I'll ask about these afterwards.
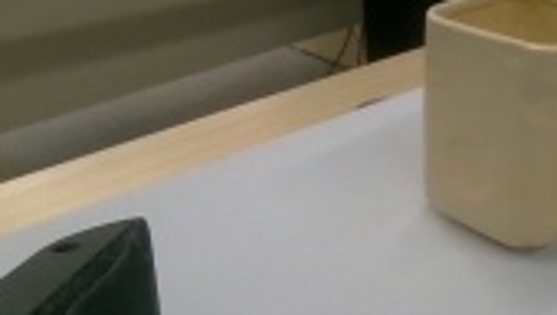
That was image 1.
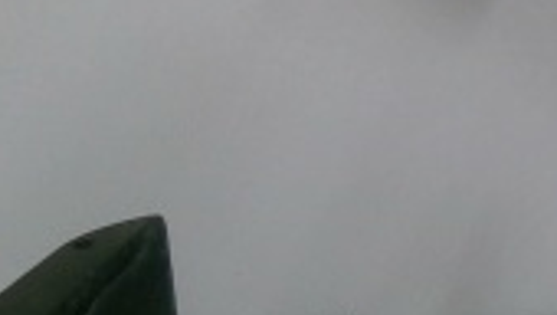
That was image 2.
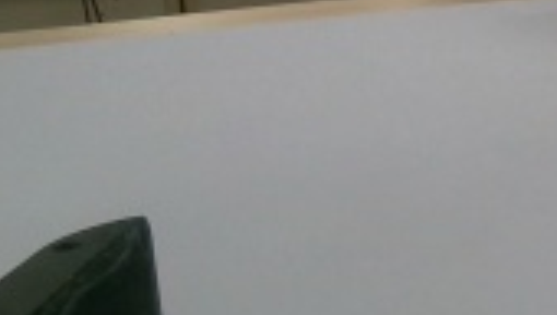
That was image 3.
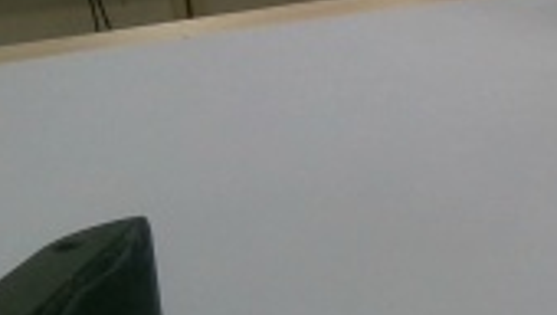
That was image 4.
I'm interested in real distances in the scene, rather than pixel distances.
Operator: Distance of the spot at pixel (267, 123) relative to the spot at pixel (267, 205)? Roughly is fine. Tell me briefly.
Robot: Looks like 7 centimeters.
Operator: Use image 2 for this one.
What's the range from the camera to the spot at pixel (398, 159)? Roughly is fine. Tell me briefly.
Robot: Depth: 21 centimeters.
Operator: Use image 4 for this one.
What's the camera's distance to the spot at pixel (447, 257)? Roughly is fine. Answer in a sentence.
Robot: I'd say 27 centimeters.
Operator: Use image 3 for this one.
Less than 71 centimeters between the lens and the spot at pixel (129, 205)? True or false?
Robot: True
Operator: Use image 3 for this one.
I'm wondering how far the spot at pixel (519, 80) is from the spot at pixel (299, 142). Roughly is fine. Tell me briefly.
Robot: Roughly 15 centimeters.
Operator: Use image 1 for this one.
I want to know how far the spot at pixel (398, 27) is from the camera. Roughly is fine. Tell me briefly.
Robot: Estimated at 142 centimeters.
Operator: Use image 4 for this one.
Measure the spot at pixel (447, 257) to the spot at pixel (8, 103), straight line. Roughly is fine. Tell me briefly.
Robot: About 25 centimeters.
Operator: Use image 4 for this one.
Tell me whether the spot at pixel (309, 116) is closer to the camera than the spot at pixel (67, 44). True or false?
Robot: True
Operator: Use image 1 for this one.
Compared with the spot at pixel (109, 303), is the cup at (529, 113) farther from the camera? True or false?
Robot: True
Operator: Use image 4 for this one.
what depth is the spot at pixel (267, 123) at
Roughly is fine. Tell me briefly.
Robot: About 37 centimeters.
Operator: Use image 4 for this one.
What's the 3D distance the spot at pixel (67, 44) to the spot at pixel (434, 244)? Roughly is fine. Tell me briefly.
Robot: About 35 centimeters apart.
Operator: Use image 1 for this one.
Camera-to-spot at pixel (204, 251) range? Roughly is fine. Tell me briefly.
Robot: About 36 centimeters from the camera.
